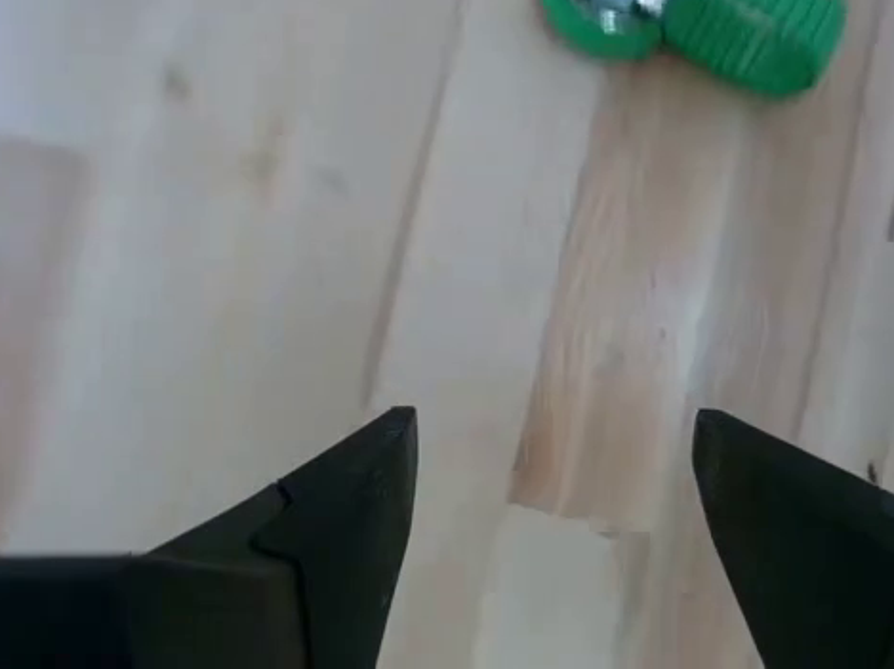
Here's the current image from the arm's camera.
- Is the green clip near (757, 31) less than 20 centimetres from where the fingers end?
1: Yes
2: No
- 1
